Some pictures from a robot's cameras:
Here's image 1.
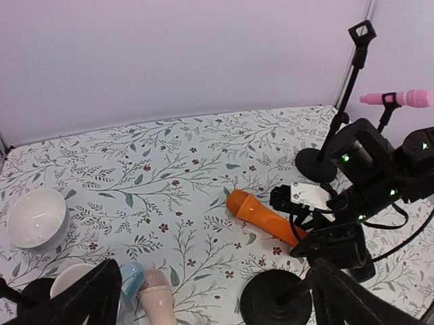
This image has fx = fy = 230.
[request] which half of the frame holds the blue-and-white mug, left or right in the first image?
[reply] left
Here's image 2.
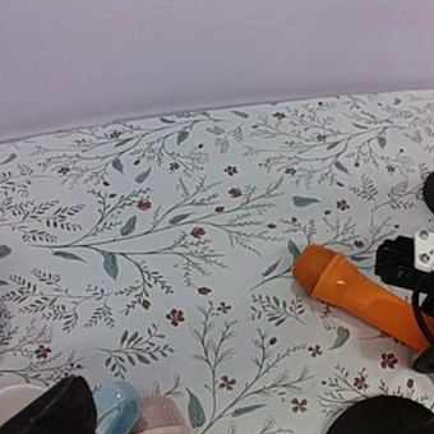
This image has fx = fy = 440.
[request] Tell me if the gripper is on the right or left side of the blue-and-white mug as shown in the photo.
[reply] right
